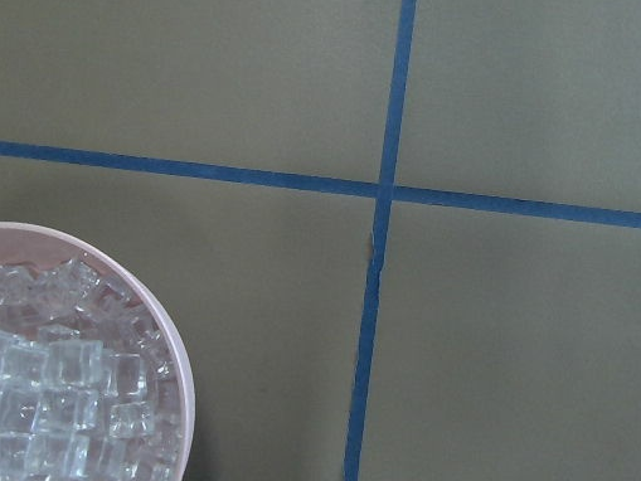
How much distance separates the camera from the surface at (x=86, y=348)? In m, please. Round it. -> 0.34
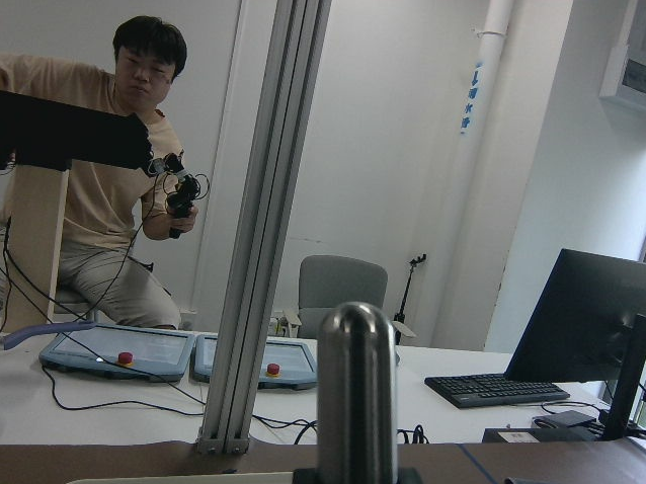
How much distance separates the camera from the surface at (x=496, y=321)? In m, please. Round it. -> 2.39
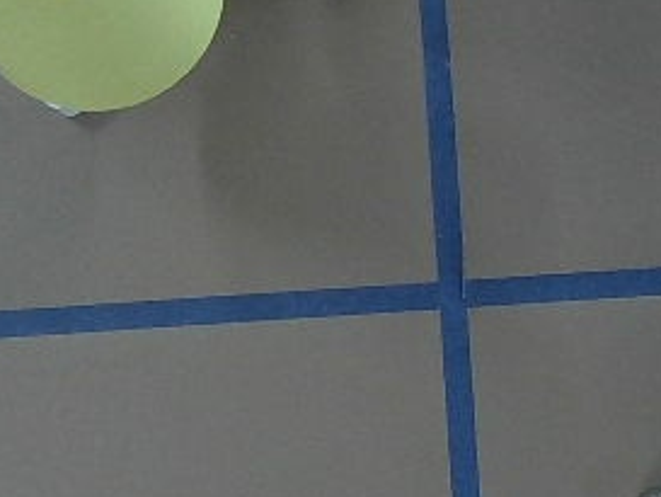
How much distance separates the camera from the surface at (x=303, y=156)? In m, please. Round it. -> 0.41
